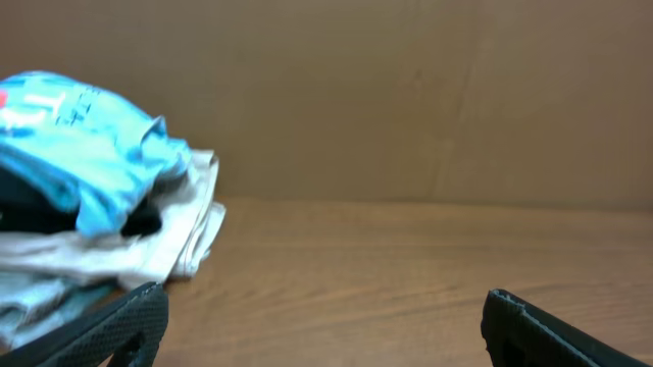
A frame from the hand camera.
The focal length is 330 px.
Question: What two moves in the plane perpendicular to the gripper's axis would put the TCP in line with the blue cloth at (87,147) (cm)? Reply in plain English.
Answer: The alignment correction needed for the blue cloth at (87,147) in gripper coordinates is 23.1 cm left and 3.5 cm down.

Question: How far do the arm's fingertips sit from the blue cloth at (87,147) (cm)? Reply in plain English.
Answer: The separation between the fingertips and the blue cloth at (87,147) measures 32.6 cm.

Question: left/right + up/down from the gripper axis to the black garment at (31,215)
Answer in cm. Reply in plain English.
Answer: The in-plane displacement from the gripper axis to the black garment at (31,215) amounts to 26.7 cm left and 8.3 cm down.

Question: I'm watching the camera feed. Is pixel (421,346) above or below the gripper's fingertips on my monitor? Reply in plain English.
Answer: In the photo, pixel (421,346) is below the gripper's fingertips.

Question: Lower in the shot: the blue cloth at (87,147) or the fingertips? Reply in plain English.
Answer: In the shot, the fingertips appear lower than the blue cloth at (87,147).

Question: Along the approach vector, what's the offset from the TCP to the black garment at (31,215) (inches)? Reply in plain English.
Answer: The gripper's remaining advance to be level with the black garment at (31,215) is 7.1 in.

